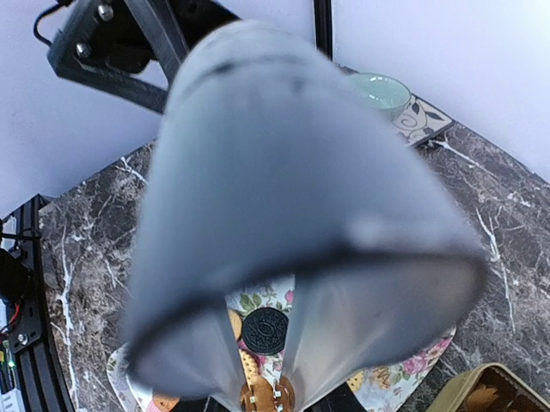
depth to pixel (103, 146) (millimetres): 491
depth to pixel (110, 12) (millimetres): 98
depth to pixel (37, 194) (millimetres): 456
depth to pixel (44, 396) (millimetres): 223
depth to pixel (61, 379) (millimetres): 238
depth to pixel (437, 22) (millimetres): 390
